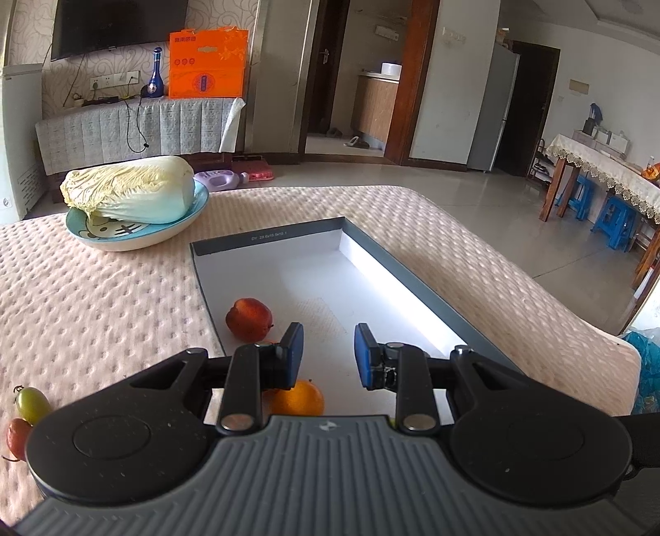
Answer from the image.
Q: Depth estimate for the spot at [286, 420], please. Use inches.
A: 2.3 inches
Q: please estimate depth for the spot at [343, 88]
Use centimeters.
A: 309.6 centimeters
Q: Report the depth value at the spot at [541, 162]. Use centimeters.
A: 318.4 centimeters
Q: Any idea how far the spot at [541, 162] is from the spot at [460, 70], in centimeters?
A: 193.4 centimeters
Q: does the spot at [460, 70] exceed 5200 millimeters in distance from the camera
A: No
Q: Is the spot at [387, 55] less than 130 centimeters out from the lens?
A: No
